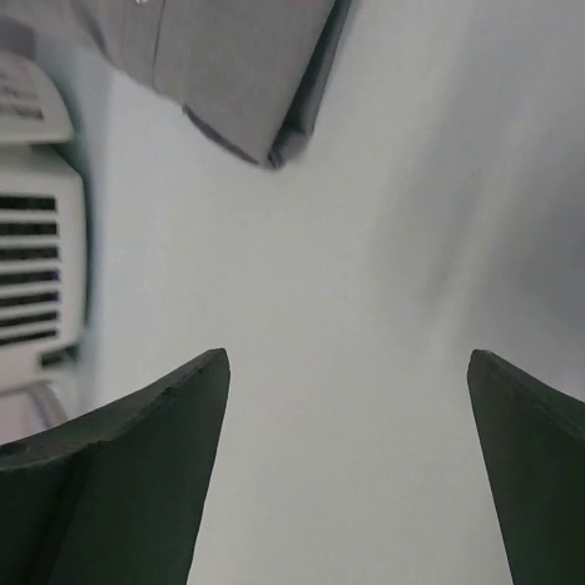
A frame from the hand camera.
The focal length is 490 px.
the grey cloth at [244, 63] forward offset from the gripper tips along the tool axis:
18.1 cm.
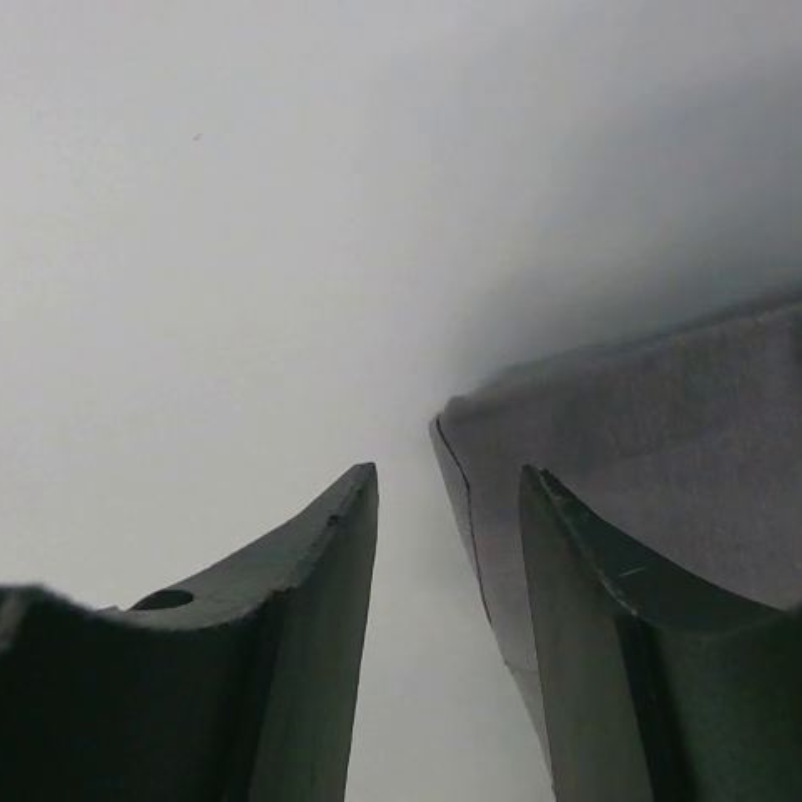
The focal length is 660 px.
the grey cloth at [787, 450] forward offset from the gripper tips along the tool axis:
0.8 cm.
